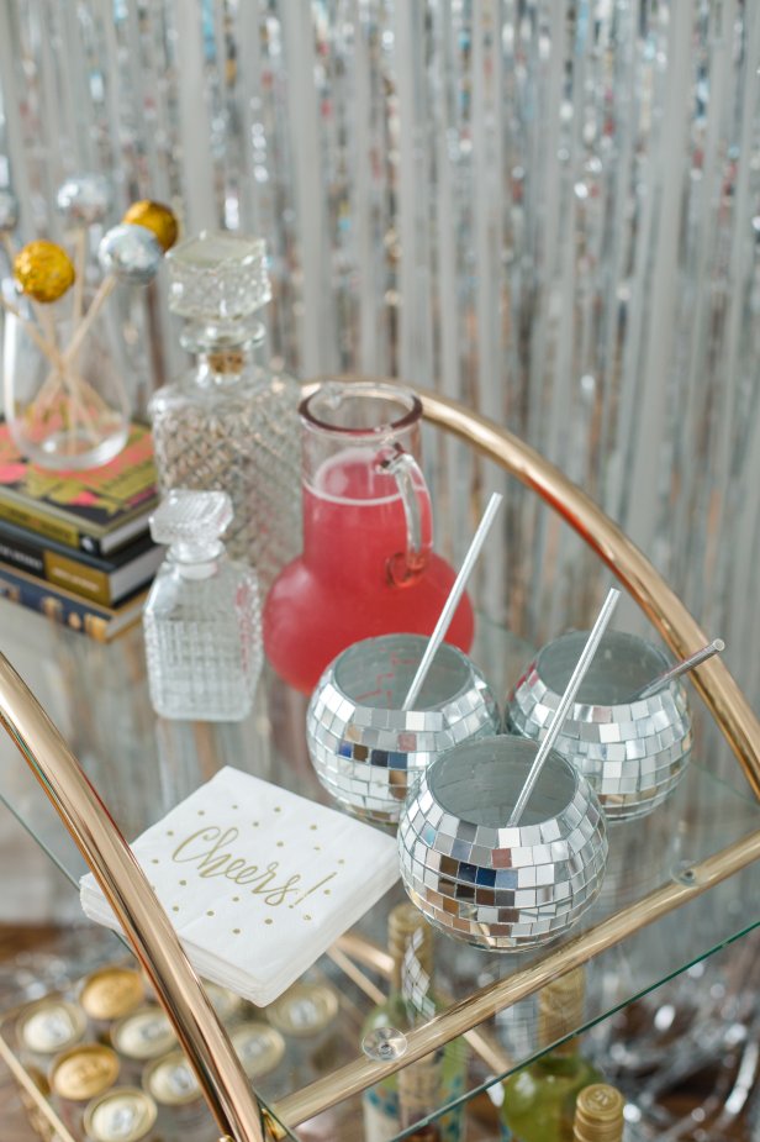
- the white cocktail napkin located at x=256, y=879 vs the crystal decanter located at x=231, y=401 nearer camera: white cocktail napkin
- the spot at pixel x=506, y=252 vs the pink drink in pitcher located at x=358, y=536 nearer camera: pink drink in pitcher located at x=358, y=536
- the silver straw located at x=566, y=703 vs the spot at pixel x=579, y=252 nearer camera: silver straw located at x=566, y=703
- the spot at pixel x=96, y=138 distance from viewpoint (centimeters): 178.8
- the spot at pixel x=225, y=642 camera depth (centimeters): 131.4
